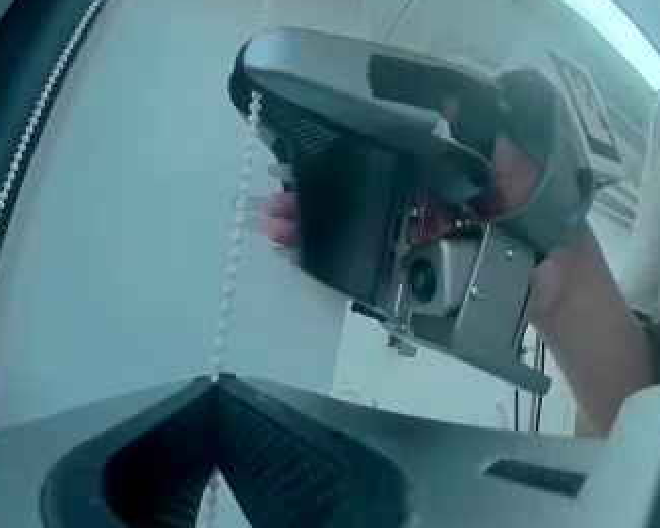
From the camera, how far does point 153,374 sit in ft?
0.50

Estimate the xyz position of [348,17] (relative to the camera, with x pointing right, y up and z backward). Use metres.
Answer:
(0.032, 0.205, -0.225)

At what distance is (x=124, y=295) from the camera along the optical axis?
0.491ft

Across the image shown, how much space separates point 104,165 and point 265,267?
0.404 ft

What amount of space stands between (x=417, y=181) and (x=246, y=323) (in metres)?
0.12

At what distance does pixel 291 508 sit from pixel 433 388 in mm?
2135

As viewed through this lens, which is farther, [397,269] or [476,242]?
[397,269]

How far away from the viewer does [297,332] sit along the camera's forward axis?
18.1cm

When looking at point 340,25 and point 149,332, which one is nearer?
point 149,332

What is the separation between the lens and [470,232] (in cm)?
11.7

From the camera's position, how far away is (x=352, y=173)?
131mm

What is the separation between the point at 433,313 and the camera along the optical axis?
4.66 inches

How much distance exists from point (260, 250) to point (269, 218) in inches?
1.55

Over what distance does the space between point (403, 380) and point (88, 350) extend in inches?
77.73

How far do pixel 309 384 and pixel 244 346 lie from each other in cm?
4.5

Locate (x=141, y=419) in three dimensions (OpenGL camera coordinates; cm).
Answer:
(-4.6, -4.4, -6.7)

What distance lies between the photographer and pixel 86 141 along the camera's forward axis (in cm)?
14.6

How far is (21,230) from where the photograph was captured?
126 mm

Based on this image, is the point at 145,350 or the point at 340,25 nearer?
the point at 145,350

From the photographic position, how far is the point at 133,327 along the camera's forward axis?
0.15 meters

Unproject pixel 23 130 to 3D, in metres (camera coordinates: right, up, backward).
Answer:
(-0.182, 0.083, -0.113)
